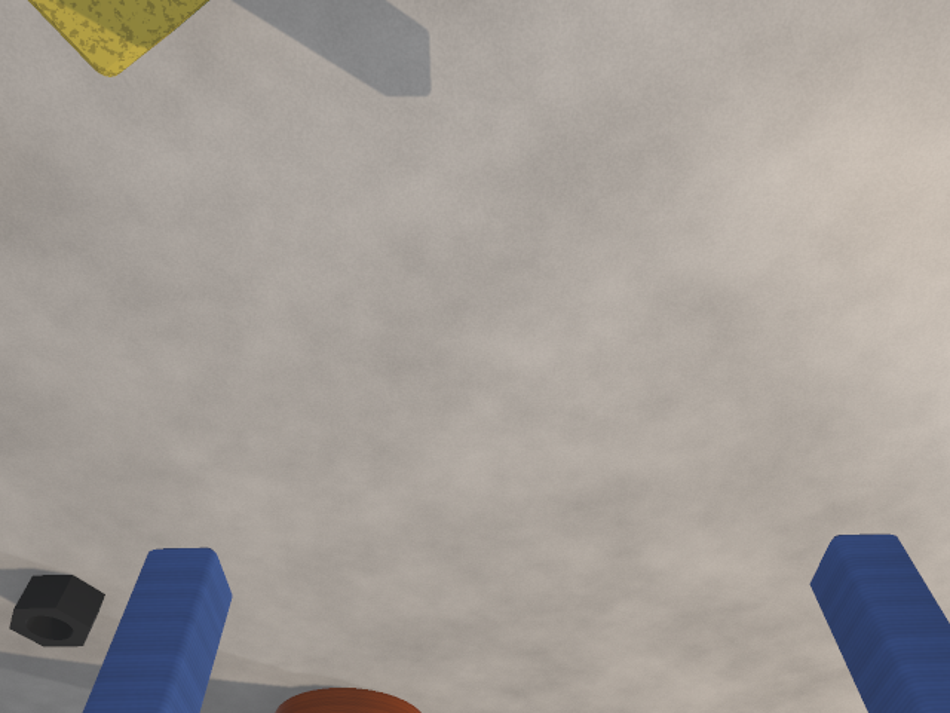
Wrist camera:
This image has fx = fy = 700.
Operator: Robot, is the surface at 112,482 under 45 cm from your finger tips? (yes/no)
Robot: Yes
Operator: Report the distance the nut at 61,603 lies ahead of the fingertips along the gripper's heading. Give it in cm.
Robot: 10.4 cm
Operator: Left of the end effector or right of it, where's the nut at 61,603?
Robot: Left
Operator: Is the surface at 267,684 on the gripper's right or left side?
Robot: Left
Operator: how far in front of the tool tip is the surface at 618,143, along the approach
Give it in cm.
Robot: 11.1 cm
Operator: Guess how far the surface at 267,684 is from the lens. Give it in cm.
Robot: 38.3 cm
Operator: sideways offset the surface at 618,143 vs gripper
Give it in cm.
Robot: 3.3 cm right
